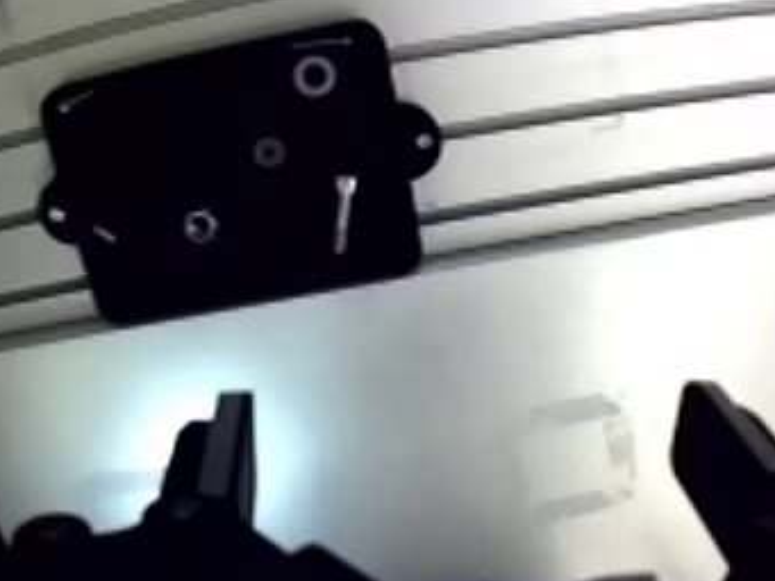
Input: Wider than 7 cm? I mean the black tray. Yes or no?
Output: Yes.
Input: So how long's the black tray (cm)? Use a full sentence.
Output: A ruler laid along the black tray would read about 24.5 cm.
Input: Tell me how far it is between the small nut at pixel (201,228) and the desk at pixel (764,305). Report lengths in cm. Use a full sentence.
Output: The distance separating the small nut and the desk is roughly 36.9 cm.
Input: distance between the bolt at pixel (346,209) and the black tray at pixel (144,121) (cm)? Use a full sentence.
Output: The real-world distance between the bolt and the black tray is approximately 12.8 cm.
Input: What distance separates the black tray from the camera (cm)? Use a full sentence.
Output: The distance between the camera and the black tray comes out to 48.8 cm.
